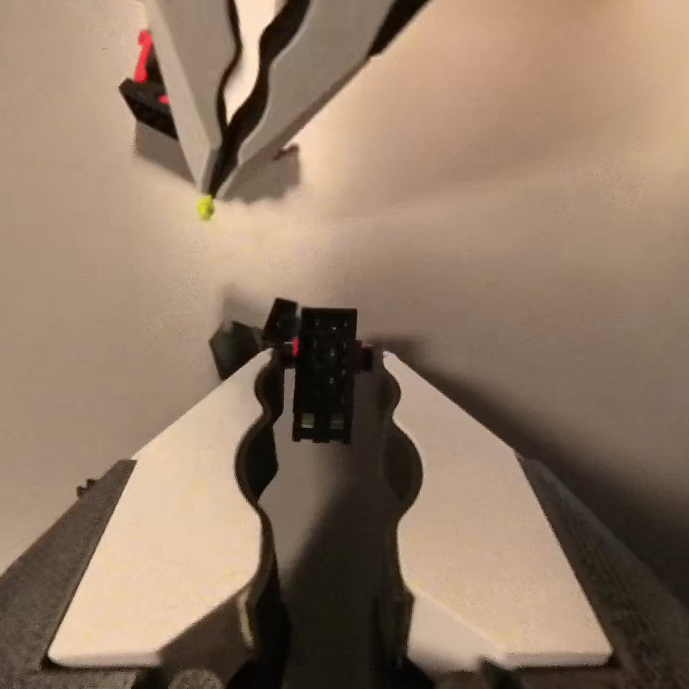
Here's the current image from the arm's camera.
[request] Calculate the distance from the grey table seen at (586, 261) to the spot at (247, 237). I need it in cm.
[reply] approximately 12.6cm
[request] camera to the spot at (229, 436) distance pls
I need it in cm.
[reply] approximately 9.8cm
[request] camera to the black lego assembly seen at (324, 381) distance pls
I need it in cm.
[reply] approximately 13.9cm
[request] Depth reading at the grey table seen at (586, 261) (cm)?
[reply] approximately 19.9cm
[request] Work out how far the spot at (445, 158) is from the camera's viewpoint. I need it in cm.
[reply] approximately 22.4cm
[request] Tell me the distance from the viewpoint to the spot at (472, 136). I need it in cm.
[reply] approximately 23.0cm
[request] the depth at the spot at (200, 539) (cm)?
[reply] approximately 7.5cm
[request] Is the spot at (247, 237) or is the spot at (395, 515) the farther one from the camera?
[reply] the spot at (247, 237)
